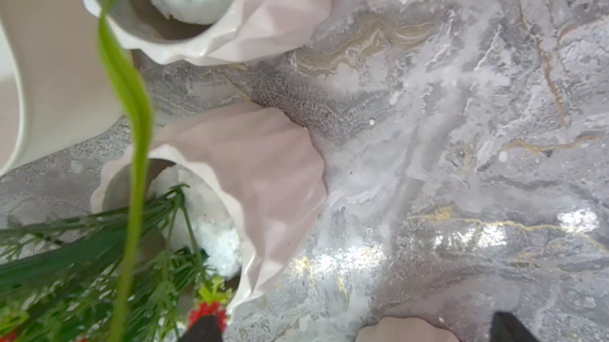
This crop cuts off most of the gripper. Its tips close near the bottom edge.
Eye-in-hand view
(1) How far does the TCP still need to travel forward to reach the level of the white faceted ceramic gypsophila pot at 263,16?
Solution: It's 3.2 in.
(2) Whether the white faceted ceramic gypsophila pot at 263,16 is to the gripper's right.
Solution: Nope
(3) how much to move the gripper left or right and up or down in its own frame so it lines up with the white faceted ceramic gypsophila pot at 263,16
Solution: The gripper should go 1.3 in left and 2.4 in up.
